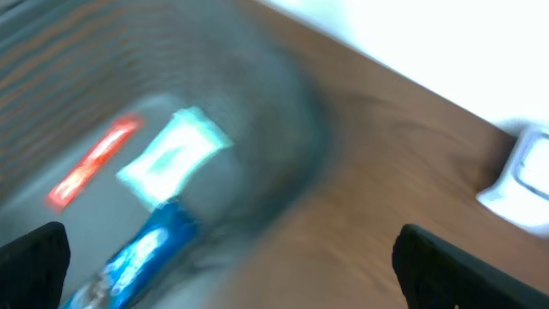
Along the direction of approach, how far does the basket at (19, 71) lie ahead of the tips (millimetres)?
Looks like 254 millimetres.
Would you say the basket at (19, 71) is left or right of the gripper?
Left for the basket at (19, 71).
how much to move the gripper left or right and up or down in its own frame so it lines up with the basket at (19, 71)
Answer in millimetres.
It's 211 millimetres left and 29 millimetres down in the gripper's frame.
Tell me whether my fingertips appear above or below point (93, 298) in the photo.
In the photo, the fingertips are above point (93, 298).
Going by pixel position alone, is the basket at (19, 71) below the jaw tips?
No.
